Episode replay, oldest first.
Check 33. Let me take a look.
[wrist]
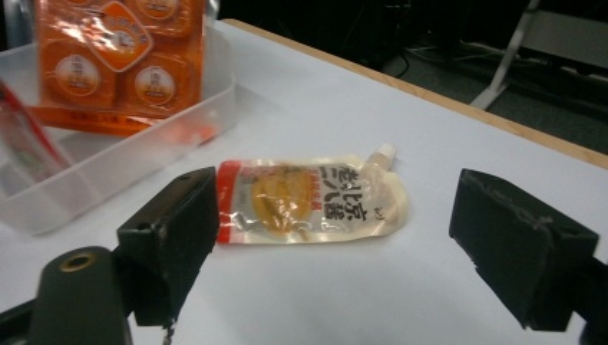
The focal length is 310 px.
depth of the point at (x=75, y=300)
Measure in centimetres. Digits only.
5.0
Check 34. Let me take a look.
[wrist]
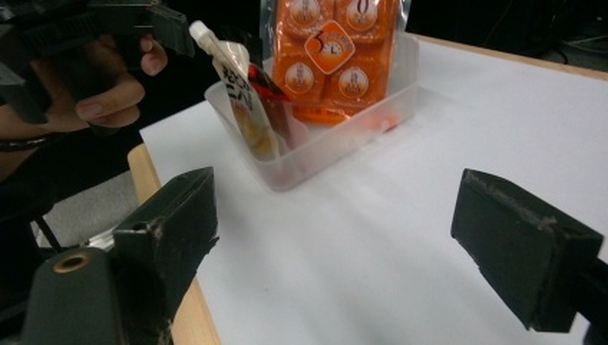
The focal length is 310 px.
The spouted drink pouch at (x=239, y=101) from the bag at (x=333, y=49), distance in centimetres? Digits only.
15.8
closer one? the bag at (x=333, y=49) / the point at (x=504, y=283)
point at (x=504, y=283)
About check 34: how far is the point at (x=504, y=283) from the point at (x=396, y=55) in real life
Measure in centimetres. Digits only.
36.2
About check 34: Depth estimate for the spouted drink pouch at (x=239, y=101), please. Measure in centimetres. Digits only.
28.6
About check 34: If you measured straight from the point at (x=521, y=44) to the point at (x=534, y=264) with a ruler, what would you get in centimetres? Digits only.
175.3
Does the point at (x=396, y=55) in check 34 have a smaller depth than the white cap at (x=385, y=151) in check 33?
No
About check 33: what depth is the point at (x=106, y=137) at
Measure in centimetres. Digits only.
33.7
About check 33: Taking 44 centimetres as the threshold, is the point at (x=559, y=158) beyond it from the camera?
No
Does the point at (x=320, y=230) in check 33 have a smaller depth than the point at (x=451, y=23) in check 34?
Yes
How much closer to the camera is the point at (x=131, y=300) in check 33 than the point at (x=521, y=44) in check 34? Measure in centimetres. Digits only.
134.6
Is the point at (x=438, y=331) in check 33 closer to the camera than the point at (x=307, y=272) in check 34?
Yes
